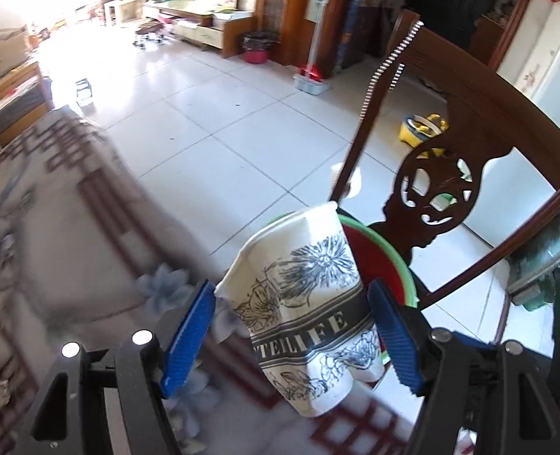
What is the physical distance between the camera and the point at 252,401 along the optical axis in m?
0.196

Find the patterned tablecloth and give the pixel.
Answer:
(54,218)

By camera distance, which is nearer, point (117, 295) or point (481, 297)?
point (117, 295)

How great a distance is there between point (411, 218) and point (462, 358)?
0.500 m

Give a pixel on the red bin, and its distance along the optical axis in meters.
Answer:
(383, 262), 0.403 meters

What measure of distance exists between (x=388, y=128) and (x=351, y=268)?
192.5cm

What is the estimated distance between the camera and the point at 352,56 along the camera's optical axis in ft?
7.001

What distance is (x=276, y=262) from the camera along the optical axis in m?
0.109

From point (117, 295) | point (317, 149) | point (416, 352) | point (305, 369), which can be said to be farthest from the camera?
point (317, 149)

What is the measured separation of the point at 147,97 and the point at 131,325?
1967mm

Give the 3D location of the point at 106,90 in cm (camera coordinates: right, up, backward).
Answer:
(-148.2, 111.3, -170.6)

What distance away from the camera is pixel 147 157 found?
4.358 ft

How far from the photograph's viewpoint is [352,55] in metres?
2.105

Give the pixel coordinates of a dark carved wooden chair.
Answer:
[440, 196]

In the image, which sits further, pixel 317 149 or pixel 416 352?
pixel 317 149

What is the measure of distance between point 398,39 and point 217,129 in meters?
1.322

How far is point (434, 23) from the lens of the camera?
7.451ft

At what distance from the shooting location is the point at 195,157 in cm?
135.7

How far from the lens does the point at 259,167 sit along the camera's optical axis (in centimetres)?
137.2

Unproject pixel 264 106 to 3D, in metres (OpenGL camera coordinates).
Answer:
(-0.113, 0.812, -1.687)

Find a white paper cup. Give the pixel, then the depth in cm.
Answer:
(304, 301), 10.5 cm
